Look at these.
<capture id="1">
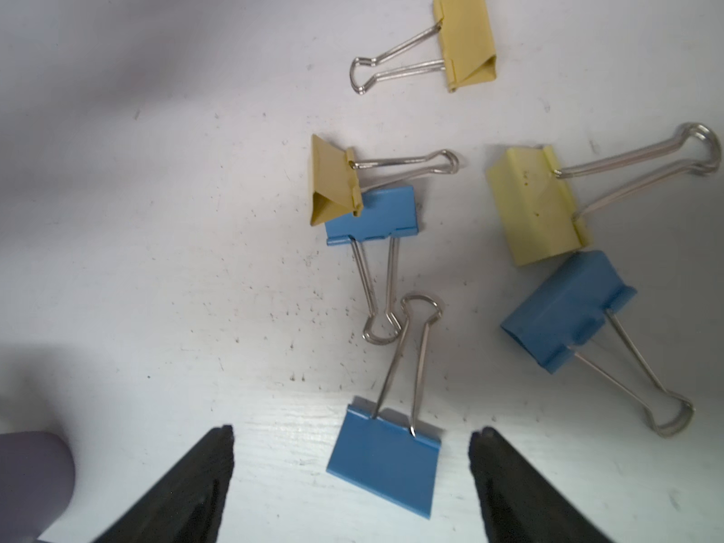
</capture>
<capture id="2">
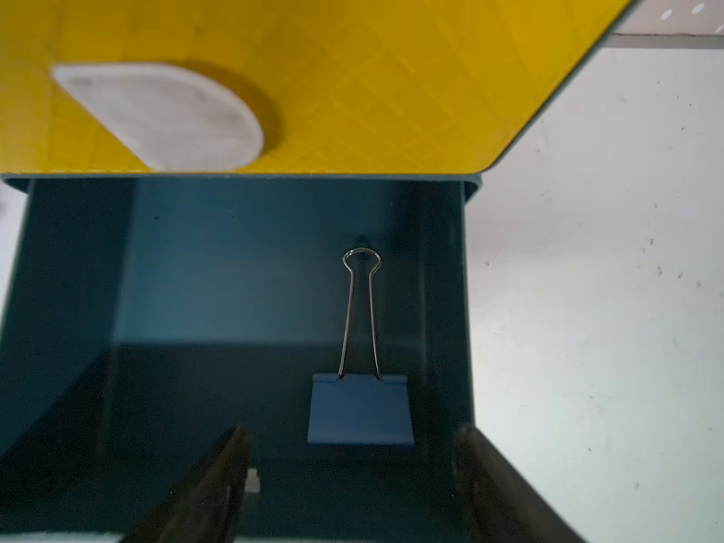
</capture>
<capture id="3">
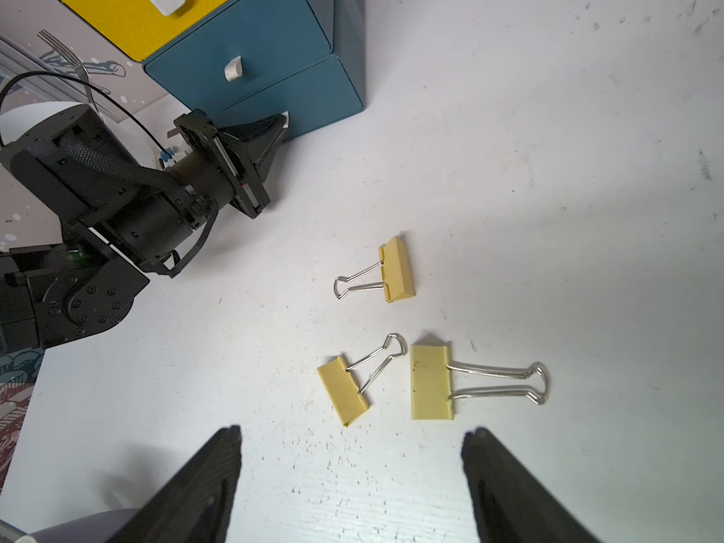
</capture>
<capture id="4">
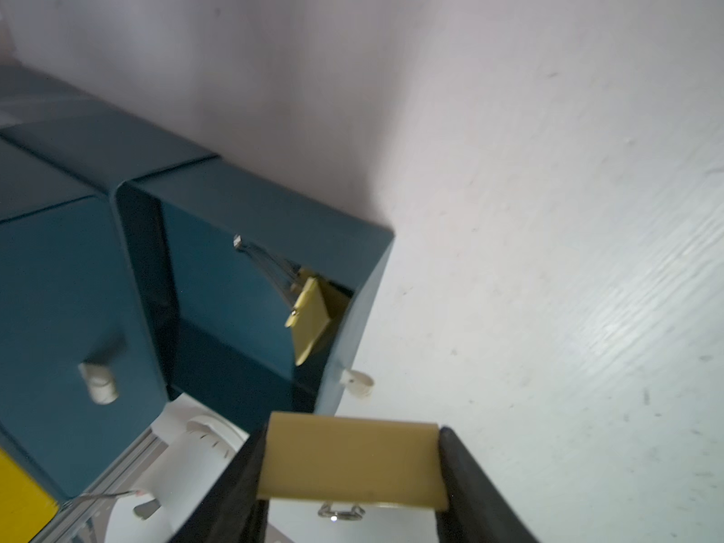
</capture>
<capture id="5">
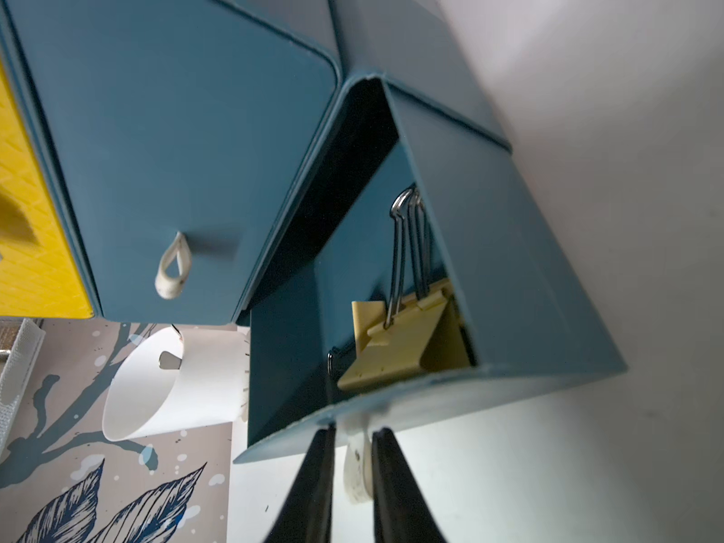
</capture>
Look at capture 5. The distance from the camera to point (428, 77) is 104 millimetres.
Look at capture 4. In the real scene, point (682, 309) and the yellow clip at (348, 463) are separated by 161 millimetres, point to point.
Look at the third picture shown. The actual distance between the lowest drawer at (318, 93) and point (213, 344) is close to 297 millimetres.
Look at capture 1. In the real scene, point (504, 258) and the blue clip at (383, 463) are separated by 114 millimetres, point to point.
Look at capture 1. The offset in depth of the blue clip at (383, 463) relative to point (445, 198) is -23 millimetres.
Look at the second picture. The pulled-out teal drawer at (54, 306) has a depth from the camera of 127 millimetres.
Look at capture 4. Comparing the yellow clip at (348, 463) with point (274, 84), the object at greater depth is point (274, 84).
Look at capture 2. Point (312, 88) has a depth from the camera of 72 millimetres.
